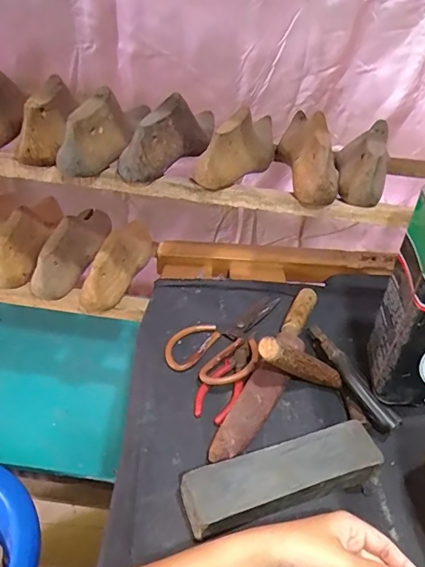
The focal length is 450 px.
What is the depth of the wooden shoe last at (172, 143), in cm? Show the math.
Edges: (126, 182), (210, 111)
Real size ~ 14.6 cm
Apparent size = sqrt((210 - 126)**2 + (182 - 111)**2) = 110 px
Depth = focal length * real size / apparent size = 450 * 14.6 / 110 = 59.7 cm
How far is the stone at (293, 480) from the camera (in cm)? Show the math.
Edges: (184, 510), (375, 442)
Real size ~ 19.6 cm
Apparent size = sqrt((375 - 184)**2 + (510 - 442)**2) = 203 px
Depth = focal length * real size / apparent size = 450 * 19.6 / 203 = 43.4 cm
